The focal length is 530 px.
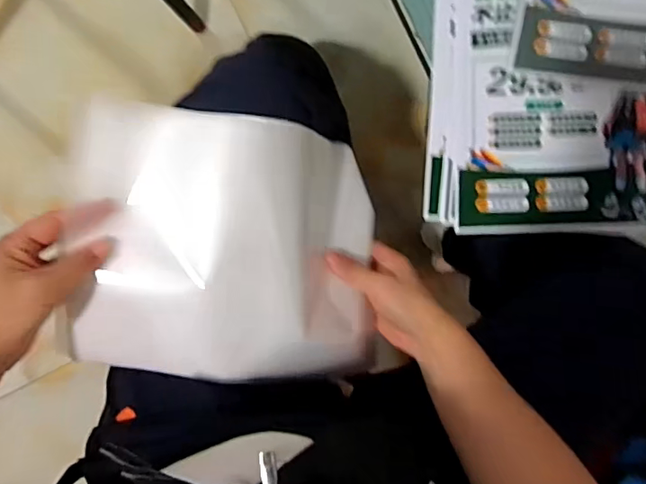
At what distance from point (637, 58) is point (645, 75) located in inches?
0.73

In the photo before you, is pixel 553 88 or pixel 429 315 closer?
pixel 429 315

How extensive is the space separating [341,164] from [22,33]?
2.236 feet

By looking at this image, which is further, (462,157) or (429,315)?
(462,157)

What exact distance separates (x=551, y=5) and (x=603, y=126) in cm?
12.4

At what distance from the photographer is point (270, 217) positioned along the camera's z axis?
1.500 ft

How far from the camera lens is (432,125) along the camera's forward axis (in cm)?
50.5

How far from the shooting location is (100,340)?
437 mm

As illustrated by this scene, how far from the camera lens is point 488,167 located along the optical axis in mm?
508

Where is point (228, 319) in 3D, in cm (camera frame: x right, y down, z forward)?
(-8.2, 6.7, 45.8)

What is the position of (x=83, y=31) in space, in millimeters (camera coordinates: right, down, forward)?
(-408, -359, 905)

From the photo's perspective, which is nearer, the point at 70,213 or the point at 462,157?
the point at 70,213

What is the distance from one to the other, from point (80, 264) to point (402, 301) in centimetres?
26.6

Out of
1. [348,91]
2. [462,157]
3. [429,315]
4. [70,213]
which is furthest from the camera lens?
[348,91]

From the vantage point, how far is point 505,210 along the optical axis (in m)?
0.511

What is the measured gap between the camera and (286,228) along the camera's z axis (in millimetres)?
459

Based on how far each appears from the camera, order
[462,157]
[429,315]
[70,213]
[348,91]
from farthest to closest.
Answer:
[348,91] → [462,157] → [429,315] → [70,213]

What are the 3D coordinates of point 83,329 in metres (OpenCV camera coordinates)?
(-0.195, 0.071, 0.433)

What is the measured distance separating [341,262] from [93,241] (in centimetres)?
21.5

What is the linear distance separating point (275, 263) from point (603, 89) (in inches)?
14.04

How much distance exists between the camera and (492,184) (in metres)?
0.510

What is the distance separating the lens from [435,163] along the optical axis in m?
0.508

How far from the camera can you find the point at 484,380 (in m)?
0.421
